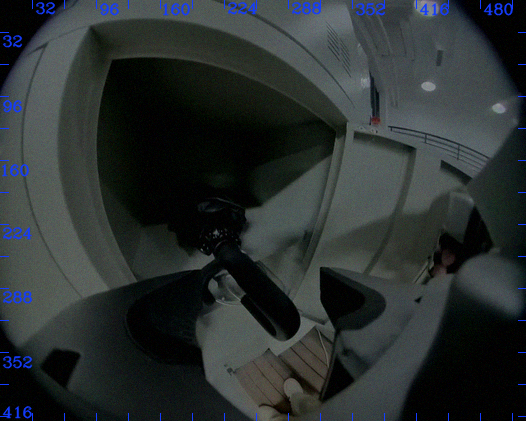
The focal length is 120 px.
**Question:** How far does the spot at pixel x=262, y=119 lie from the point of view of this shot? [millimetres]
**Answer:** 230

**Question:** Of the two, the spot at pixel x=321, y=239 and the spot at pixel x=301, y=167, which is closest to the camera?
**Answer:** spot at pixel x=321, y=239

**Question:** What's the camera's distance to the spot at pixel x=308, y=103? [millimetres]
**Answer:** 95

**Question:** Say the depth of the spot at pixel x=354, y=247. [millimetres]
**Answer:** 171

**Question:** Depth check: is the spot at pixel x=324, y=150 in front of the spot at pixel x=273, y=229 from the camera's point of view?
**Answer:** yes

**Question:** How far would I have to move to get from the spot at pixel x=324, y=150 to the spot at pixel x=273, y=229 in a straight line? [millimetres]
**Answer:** 200

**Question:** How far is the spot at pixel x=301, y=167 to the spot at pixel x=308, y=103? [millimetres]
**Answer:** 169

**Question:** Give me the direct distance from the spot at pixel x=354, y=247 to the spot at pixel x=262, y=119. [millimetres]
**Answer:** 302

